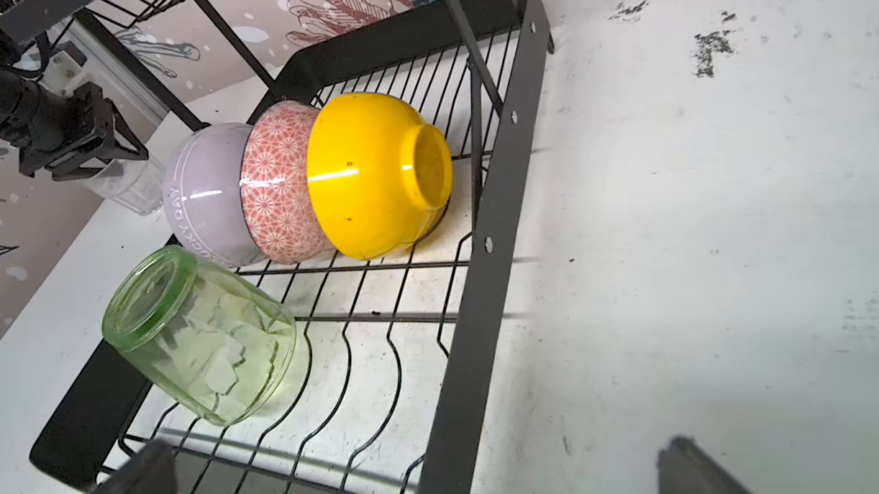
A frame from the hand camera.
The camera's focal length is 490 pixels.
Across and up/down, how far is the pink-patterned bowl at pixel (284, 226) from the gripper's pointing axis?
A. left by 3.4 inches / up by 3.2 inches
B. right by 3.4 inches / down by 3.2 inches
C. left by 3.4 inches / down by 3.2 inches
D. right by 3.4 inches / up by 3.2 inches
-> C
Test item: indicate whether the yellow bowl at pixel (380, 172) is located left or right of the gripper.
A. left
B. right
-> A
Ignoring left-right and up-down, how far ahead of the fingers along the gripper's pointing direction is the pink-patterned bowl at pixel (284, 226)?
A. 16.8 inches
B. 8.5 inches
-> B
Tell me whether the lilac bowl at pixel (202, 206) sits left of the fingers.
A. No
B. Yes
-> B
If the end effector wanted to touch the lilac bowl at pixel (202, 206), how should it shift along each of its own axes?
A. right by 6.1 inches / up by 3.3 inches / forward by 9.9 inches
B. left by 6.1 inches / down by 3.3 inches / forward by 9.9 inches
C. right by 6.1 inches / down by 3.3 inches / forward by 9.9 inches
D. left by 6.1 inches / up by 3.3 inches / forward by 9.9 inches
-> B
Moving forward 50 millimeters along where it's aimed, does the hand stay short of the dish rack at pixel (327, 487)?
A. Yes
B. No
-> A
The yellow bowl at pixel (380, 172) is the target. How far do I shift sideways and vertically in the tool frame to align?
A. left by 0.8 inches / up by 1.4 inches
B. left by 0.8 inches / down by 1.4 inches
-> B
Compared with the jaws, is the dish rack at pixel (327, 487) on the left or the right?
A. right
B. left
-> B
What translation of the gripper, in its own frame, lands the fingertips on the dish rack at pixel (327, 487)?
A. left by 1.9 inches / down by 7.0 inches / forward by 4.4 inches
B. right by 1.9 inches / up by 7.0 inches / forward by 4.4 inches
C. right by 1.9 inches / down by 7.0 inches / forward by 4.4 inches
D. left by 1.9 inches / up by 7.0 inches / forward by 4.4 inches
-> A
